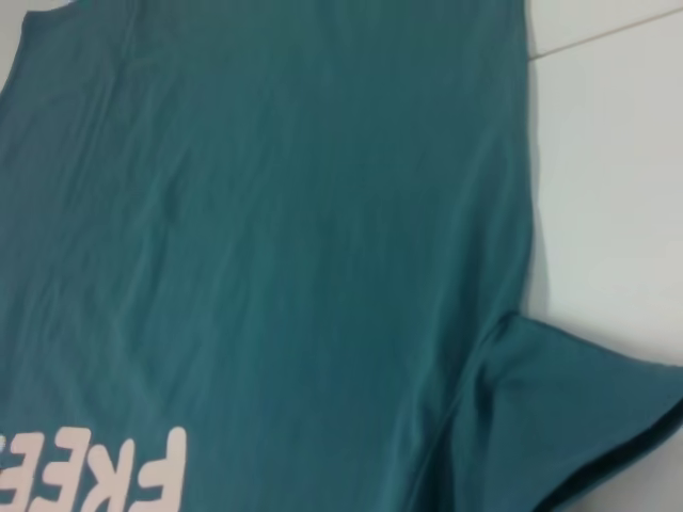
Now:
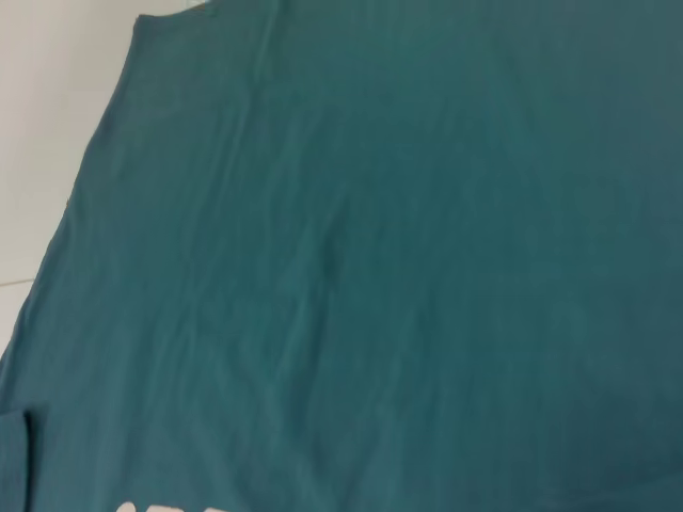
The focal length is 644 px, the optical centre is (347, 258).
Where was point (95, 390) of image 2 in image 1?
out of view
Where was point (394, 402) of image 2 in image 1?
[212, 312]
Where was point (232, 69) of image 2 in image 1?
[101, 50]
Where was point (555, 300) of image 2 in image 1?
[338, 207]
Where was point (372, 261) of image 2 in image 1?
[204, 199]
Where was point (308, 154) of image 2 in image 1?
[159, 115]
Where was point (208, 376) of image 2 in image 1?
[68, 318]
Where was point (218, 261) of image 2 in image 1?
[81, 219]
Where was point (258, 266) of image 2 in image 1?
[114, 218]
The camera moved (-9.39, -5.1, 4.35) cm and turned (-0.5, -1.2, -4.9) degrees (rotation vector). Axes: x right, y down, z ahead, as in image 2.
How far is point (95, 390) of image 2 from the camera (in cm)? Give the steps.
Match in image 1: out of view, so can't triangulate
Depth by eye: about 43.2 cm
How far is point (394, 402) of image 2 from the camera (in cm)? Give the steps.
Match in image 1: (212, 312)
Lens distortion: small
With the camera's turn undone = (212, 312) rotated by (0.5, 1.2, 4.9) degrees = (222, 295)
Disparity in x = 222 - 394 = -172 px
Pixels from centre = 222 - 347 = -125 px
Depth = (focal length * move right - pixels from centre * move ahead) / disparity = (644 * (-9.39) - (-125) * 4.35) / (-172) = (-6047.16 - (-543.75)) / (-172) = -5503.41 / (-172) = 32.0 cm
